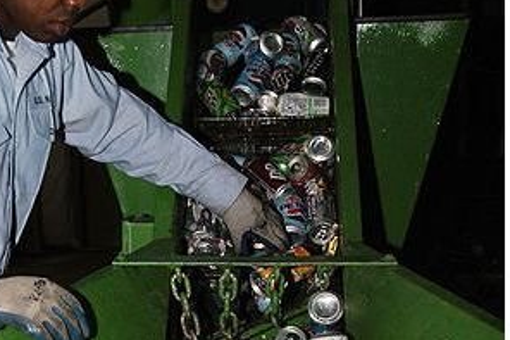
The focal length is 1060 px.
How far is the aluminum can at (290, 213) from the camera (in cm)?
342.6
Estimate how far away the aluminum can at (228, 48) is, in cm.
390.6
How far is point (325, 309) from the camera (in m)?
2.775
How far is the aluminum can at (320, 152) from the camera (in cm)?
356.8
